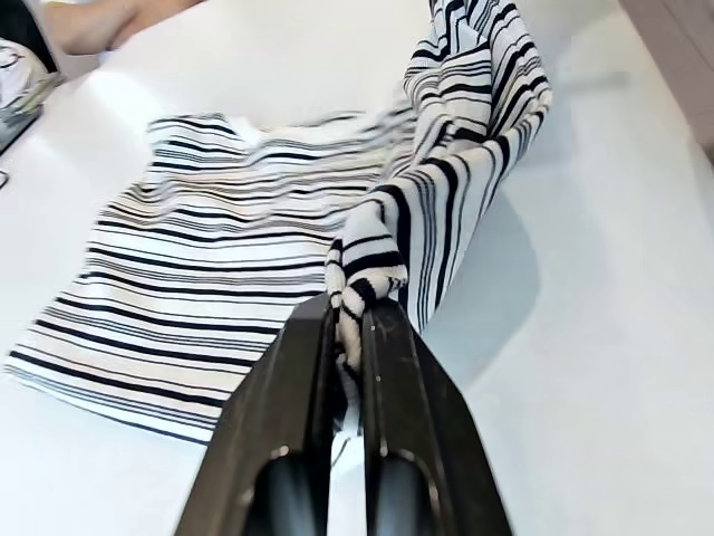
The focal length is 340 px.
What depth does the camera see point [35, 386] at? 21.5 centimetres.
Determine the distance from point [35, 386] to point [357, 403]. 25.2 centimetres.
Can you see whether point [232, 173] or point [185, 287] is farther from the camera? Point [232, 173].
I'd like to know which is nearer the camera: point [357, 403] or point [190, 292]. Point [357, 403].
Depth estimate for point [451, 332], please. 16.1 centimetres.
